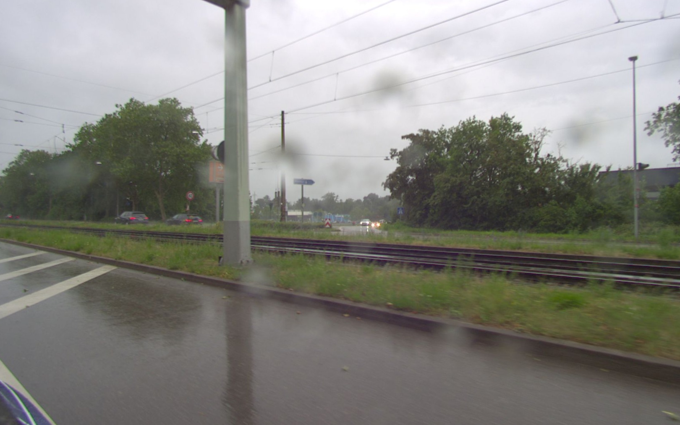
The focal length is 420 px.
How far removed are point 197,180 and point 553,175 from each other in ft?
166

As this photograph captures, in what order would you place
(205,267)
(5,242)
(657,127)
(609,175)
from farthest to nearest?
(609,175) > (657,127) > (5,242) > (205,267)

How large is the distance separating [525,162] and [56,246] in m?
35.2

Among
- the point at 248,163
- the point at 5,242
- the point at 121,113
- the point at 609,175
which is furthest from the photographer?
the point at 121,113

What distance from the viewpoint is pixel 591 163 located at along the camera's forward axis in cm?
3498

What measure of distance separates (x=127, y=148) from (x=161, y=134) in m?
7.22

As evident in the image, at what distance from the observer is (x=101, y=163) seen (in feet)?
220

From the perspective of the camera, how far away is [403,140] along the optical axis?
1970 inches

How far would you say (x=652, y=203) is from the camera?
103ft

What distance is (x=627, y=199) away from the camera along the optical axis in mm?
34251

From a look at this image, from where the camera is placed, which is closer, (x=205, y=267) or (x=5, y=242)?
(x=205, y=267)

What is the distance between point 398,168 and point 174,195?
42649mm

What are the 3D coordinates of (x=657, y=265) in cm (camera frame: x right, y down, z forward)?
(789, 127, 1009)

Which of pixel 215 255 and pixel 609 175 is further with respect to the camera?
pixel 609 175

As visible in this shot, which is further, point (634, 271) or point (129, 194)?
point (129, 194)

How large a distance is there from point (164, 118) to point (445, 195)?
4256cm

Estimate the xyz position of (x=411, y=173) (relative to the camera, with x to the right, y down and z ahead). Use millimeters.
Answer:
(8295, -4456, 48144)

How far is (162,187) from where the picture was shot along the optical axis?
2649 inches

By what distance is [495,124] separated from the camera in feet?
141

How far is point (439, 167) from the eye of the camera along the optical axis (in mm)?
46973

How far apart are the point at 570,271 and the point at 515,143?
29919 millimetres

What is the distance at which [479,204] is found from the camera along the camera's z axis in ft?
125

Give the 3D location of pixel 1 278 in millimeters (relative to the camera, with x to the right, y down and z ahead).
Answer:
(-8205, 1540, 10579)
